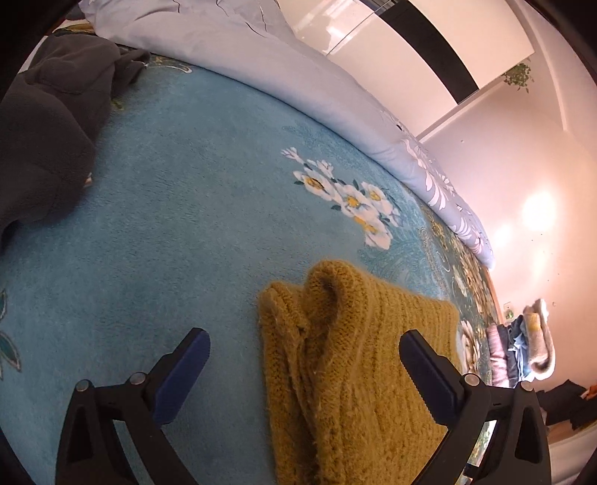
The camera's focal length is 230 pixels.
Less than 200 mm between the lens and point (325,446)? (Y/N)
Y
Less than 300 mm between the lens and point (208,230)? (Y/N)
Y
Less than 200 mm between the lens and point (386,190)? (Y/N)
N
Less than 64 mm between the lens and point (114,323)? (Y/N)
N
